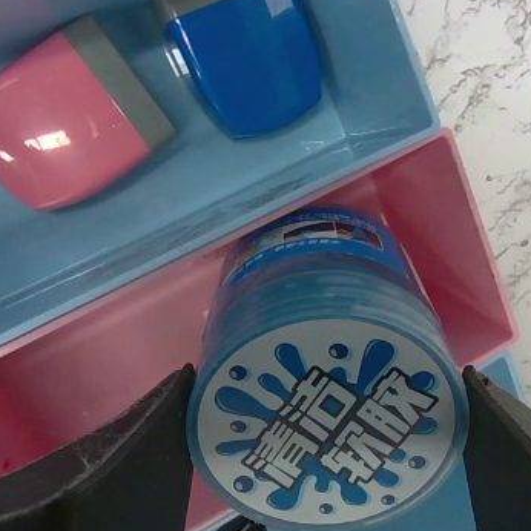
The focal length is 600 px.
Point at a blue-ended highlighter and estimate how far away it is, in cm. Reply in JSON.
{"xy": [234, 13], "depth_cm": 18.8}
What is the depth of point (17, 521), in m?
0.063
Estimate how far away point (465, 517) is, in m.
0.235
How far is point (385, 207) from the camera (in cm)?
24.3
